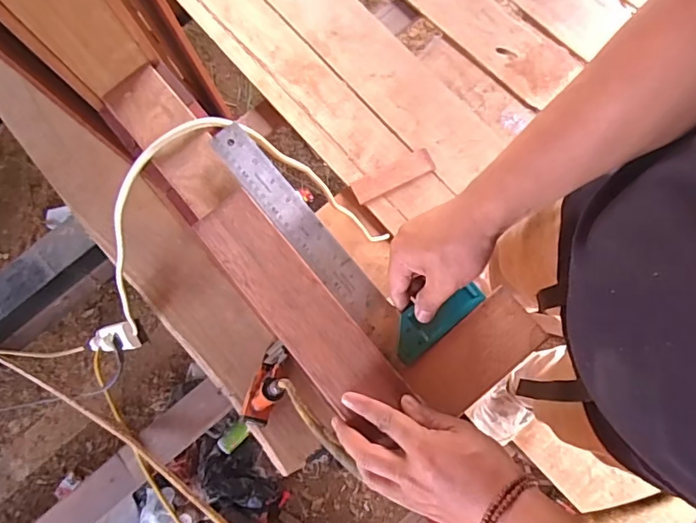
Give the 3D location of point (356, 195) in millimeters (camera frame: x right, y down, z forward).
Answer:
(21, -168, 1283)

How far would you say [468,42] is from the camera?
4.450ft

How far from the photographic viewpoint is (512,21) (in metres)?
1.354

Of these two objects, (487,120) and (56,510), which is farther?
(487,120)

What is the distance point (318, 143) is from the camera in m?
1.318

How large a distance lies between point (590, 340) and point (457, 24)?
1.262 m

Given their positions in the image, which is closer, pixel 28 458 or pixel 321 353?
pixel 321 353

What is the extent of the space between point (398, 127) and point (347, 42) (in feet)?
0.965

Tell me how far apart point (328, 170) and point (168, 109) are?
2.524 feet

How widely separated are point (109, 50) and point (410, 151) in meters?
0.872

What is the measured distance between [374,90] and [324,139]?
0.633 feet

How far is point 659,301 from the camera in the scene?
0.831 feet

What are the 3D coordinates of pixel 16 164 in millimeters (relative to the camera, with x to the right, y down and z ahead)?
(-1375, -403, 2084)

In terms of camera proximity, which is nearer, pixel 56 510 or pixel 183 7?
pixel 56 510

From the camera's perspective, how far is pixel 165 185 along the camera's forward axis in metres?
0.543

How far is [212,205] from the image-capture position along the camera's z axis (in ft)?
1.713

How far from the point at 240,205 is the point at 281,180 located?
48 millimetres

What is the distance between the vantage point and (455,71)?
1.357m

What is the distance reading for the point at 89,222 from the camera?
3.792ft

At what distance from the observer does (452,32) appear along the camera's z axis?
136.7cm

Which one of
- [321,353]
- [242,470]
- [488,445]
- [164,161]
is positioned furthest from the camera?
[242,470]

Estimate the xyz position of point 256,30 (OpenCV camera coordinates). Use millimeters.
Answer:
(-253, -640, 1396)

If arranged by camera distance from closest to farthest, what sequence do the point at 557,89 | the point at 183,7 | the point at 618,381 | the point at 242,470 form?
1. the point at 618,381
2. the point at 557,89
3. the point at 183,7
4. the point at 242,470
